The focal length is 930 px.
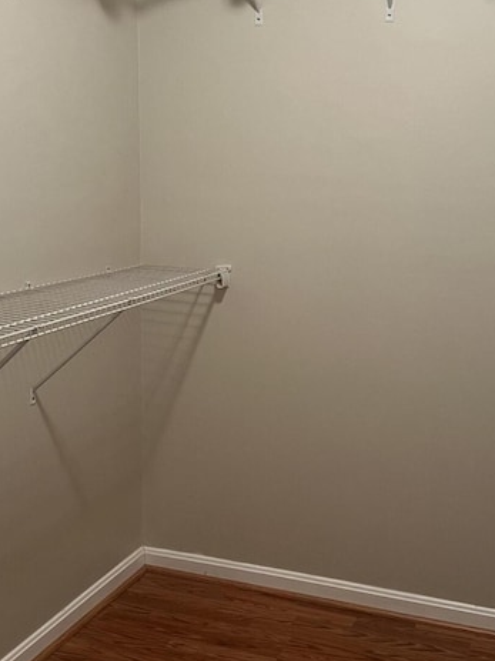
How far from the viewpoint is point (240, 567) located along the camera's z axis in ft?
9.83

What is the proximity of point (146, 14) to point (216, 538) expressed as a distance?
1.65 m

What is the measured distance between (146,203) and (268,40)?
63 centimetres

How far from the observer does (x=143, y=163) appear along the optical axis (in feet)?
9.52

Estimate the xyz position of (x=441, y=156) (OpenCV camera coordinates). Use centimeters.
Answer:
(54, -48, 254)

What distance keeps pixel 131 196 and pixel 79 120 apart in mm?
351

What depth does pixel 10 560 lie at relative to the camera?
8.15ft

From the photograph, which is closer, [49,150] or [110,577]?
[49,150]

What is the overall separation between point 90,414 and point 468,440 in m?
1.11

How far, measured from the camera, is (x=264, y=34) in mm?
2679

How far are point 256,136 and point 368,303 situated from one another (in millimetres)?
597

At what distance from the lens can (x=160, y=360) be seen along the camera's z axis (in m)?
3.00

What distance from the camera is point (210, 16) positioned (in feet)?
8.97

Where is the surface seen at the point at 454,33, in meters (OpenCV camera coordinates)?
(0.56, -0.81, 2.47)

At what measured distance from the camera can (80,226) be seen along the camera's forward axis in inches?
104

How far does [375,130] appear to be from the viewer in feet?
8.51

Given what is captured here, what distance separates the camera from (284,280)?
2789mm

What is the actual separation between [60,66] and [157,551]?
1574 millimetres

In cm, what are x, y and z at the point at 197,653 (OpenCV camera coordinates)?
(-14, 89, 261)
